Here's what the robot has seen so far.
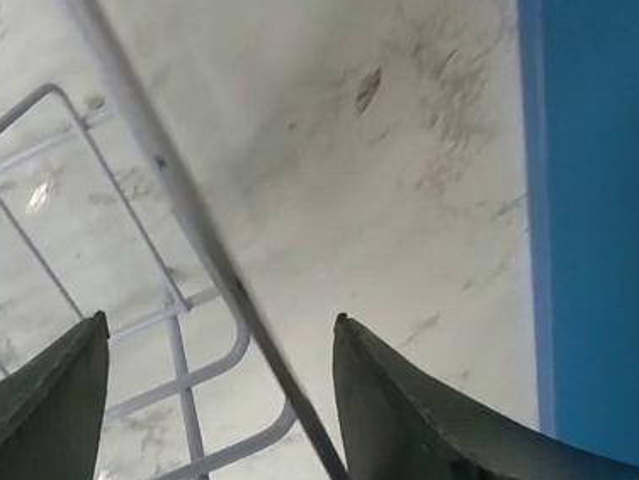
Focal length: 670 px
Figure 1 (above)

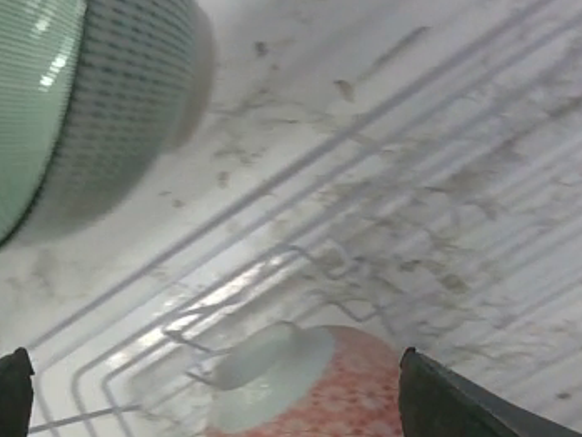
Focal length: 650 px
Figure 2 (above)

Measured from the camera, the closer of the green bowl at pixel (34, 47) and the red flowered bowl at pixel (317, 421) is the green bowl.
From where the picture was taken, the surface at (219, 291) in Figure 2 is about 40.5 cm away.
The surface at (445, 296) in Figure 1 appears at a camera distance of 24.6 cm.
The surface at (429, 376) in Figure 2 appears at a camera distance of 13.1 cm.
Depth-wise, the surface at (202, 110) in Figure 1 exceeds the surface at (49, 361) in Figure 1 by 8.3 cm.
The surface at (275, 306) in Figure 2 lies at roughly 39.6 cm from the camera.
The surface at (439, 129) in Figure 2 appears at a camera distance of 39.0 cm.
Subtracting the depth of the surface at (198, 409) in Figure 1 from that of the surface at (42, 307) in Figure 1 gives -3.4 cm.
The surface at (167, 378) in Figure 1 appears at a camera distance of 23.3 cm.
